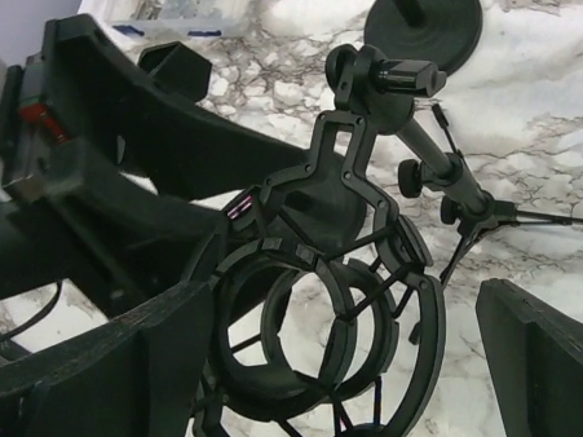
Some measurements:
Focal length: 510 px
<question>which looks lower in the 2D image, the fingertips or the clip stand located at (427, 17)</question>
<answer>the fingertips</answer>
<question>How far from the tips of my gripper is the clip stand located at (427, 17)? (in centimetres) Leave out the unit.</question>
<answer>36.5</answer>
